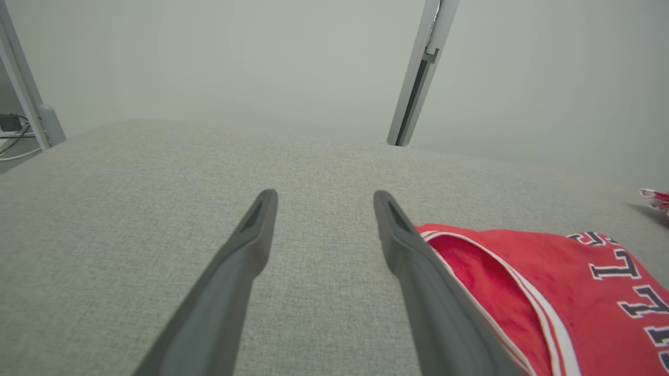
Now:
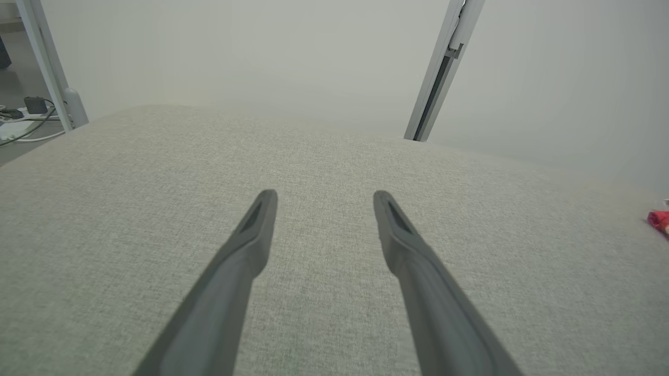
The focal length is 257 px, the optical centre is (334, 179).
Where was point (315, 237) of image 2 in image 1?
[295, 251]
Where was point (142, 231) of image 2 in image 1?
[118, 255]
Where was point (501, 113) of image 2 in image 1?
[479, 114]
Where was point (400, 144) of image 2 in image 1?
[380, 150]
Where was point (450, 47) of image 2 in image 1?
[427, 51]
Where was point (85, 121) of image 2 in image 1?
[62, 138]
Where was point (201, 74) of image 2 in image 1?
[180, 86]
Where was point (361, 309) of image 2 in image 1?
[342, 321]
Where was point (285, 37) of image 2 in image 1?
[263, 47]
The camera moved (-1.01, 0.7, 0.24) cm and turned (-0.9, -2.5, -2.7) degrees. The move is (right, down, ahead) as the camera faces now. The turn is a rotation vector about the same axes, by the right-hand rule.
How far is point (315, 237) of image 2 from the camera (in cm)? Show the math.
Same point in image 1: (295, 251)
Lens distortion: small
Corrected for the turn = (295, 251) rotated by (0.9, 2.5, 2.7) degrees = (303, 245)
Disparity in x = 303 - 315 = -12 px
Pixels from centre = 303 - 334 = -31 px
Depth = (focal length * move right - pixels from centre * move ahead) / disparity = (257 * (-1.01) - (-31) * 0.24) / (-12) = (-259.57 - (-7.44)) / (-12) = -252.13 / (-12) = 21.0 cm
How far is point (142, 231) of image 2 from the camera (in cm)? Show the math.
Same point in image 1: (118, 255)
Lens distortion: too large to triangulate
Estimated depth ≈ 19.7 cm
